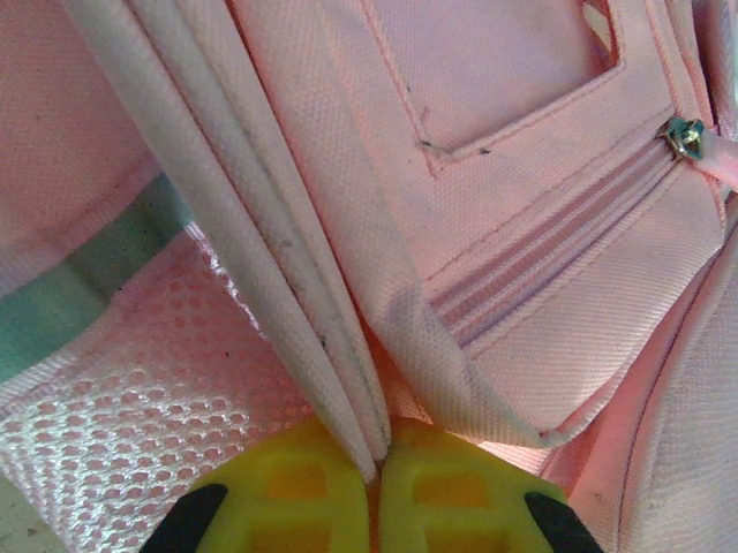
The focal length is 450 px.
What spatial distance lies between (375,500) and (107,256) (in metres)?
0.064

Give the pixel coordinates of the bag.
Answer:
(519, 92)

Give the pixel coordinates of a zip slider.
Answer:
(685, 136)

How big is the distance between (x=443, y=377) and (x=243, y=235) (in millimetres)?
47

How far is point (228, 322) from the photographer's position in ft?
0.289

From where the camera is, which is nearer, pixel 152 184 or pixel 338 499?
pixel 338 499

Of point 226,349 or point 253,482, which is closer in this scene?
point 253,482

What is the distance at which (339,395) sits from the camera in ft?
0.241

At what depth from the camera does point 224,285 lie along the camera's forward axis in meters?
0.088

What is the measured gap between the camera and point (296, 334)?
0.071m

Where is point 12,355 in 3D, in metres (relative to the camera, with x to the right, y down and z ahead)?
(-0.061, 0.014, 0.076)

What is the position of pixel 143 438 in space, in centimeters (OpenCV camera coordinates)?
(-4.3, 3.1, 8.4)

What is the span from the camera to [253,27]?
7.0 cm

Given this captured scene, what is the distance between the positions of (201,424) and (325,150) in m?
0.058

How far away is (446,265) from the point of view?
10.1 cm

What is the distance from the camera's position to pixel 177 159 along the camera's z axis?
0.063 meters

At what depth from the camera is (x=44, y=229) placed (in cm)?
7.9
